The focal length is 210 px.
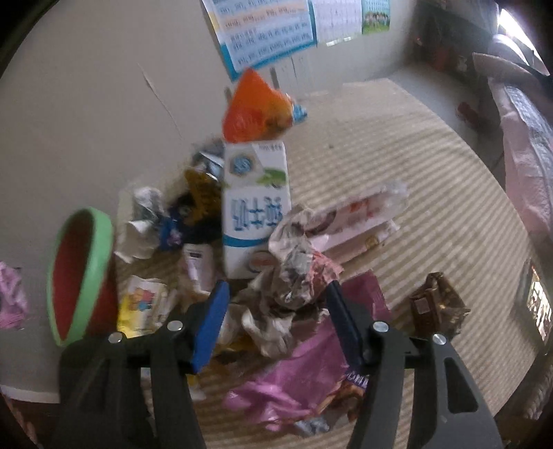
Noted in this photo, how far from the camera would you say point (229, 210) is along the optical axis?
16.0 centimetres

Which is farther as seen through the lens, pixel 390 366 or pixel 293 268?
pixel 293 268

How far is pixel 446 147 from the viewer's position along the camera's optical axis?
215mm

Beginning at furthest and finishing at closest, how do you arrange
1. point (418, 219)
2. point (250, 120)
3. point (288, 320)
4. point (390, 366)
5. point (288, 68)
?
point (288, 68) → point (250, 120) → point (418, 219) → point (288, 320) → point (390, 366)

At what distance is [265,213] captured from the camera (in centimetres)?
16.1

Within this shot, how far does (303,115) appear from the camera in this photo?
26.0 cm

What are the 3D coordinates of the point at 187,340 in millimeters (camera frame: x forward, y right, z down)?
(67, -34, 40)

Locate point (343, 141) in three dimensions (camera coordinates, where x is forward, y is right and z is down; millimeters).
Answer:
(239, 83, -115)

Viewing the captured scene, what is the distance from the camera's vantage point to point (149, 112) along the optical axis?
0.364 m

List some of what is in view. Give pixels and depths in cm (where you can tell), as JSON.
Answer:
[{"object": "brown wrapper", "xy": [436, 304], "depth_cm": 12.1}, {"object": "purple snack bag", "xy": [304, 363]}, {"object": "phone", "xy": [537, 304]}, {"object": "striped beige table", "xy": [432, 173], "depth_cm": 20.3}, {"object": "orange bag", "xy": [256, 111], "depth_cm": 20.3}, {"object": "bin", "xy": [81, 276]}]

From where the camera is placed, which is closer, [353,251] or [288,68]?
[353,251]

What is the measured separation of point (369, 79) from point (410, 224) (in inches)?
49.31

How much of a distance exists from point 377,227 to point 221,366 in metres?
0.189

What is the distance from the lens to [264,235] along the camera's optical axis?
15.8 cm

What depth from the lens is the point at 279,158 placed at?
170mm

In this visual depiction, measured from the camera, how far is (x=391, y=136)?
0.233m

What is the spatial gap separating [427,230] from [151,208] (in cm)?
30.0

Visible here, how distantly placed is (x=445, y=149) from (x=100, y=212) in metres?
0.513
